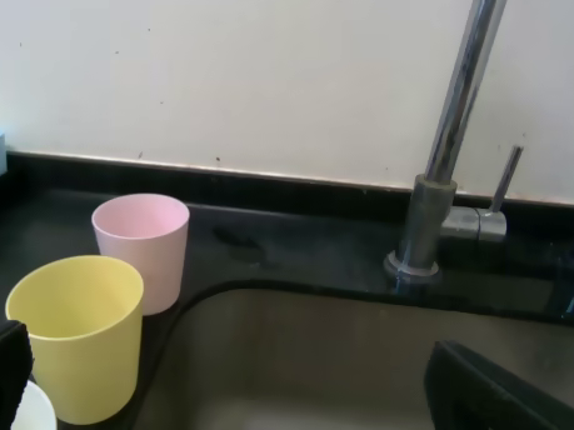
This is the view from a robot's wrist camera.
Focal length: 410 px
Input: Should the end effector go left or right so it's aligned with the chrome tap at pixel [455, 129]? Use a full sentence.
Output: To center on the chrome tap at pixel [455, 129], the arm must translate right.
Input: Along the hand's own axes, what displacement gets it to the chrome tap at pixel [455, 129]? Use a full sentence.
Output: The hand-frame displacement from the fingertips to the chrome tap at pixel [455, 129] is 7.5 inches to the right, 1.2 inches down and 10.9 inches forward.
